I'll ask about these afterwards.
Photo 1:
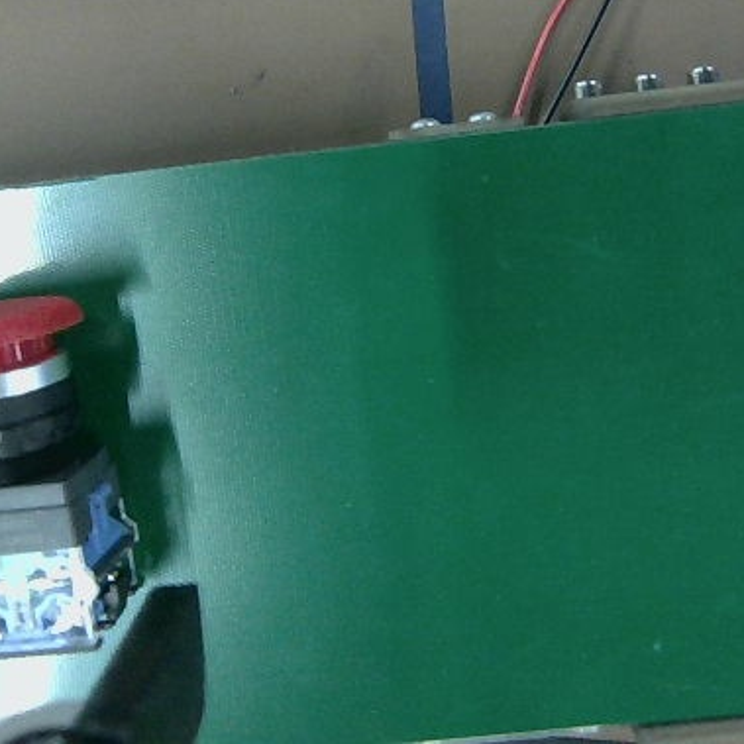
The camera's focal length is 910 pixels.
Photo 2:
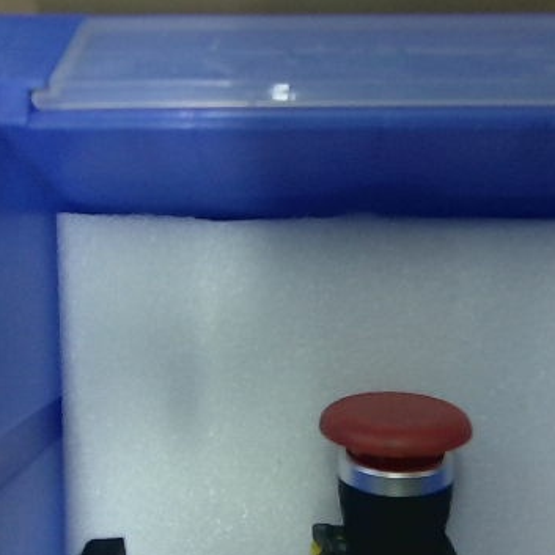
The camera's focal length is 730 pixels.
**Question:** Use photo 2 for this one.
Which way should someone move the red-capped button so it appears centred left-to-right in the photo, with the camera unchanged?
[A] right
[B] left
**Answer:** B

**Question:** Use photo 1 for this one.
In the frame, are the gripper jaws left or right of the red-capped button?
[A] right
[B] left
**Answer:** A

